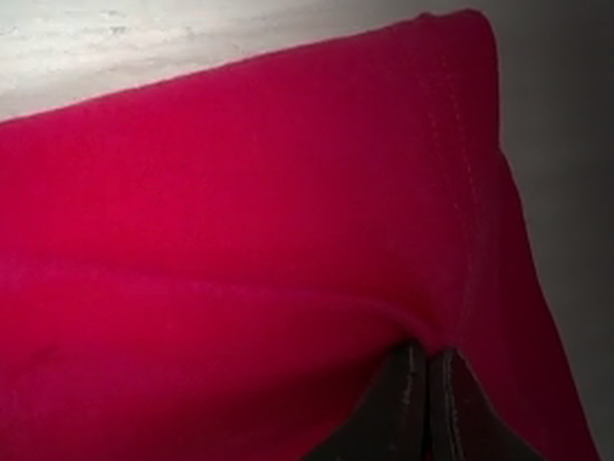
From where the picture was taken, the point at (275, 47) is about 0.179 m away.
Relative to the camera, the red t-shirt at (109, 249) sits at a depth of 0.160 m.
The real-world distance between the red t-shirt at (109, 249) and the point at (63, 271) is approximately 0.009 m.
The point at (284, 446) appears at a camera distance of 0.173 m.
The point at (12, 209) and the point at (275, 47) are 0.059 m apart.
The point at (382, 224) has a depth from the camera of 0.170 m.
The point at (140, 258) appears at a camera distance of 0.162 m.
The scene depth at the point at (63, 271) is 0.157 m.
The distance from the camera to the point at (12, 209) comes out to 0.156 m.
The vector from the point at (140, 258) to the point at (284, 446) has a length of 0.047 m.
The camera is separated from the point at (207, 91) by 0.164 m.
